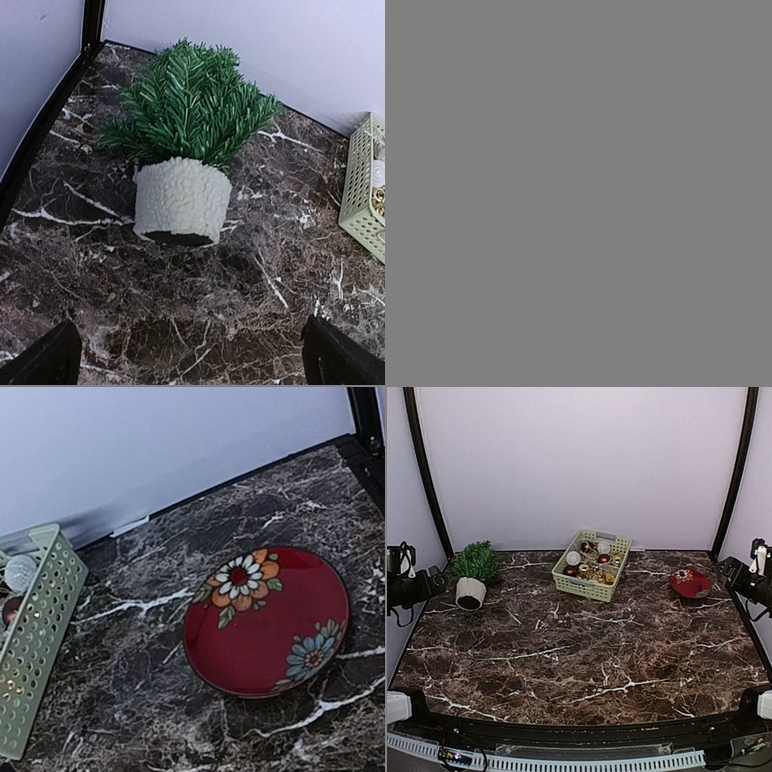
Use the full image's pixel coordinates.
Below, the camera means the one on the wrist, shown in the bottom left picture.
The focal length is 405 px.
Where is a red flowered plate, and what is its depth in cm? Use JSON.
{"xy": [267, 620], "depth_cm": 37.1}
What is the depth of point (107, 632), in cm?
46.0
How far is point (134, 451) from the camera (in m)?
0.505
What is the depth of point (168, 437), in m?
0.496
